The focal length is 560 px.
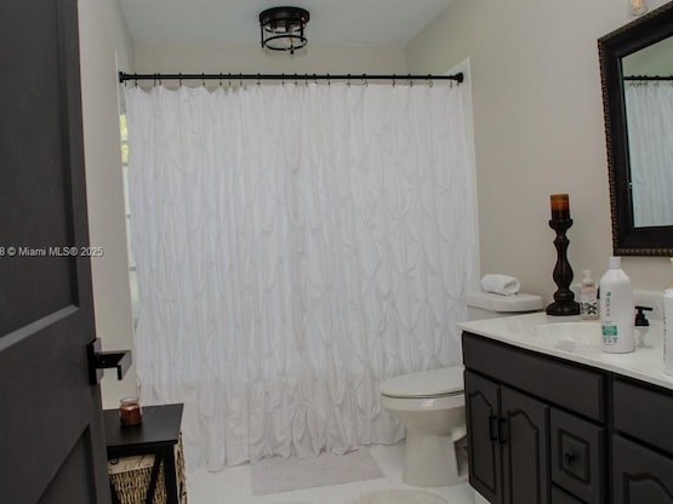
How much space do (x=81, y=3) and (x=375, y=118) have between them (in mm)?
1533

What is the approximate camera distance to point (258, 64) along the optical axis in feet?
11.9

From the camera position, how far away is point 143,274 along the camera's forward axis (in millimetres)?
2765

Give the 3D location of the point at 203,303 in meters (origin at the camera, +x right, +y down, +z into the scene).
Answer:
(-0.67, 0.26, 2.84)

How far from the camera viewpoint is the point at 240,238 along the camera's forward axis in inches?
113

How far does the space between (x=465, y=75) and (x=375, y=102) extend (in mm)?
525

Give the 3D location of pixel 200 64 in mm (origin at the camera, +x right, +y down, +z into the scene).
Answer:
(-856, -1181, 3561)

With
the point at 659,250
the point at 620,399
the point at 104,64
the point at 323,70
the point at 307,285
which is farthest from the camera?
the point at 323,70

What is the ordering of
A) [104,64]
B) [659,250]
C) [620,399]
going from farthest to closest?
[104,64] > [659,250] > [620,399]

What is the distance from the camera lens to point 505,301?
8.06 feet

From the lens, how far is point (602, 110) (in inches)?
82.8

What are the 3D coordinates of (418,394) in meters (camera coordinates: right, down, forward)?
(0.37, 0.63, 2.50)

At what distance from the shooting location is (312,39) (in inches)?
142

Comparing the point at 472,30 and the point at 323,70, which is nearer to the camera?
the point at 472,30

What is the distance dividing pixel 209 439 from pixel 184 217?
114 centimetres

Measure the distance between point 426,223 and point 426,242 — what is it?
10 cm

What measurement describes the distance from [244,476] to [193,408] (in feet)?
1.39

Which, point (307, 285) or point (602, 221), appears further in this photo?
point (307, 285)

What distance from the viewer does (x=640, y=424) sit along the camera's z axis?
1366 mm

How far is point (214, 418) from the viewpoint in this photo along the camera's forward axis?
290 cm

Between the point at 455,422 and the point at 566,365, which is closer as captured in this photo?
the point at 566,365

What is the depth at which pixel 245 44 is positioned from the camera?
361 cm

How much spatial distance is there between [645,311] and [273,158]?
182 cm
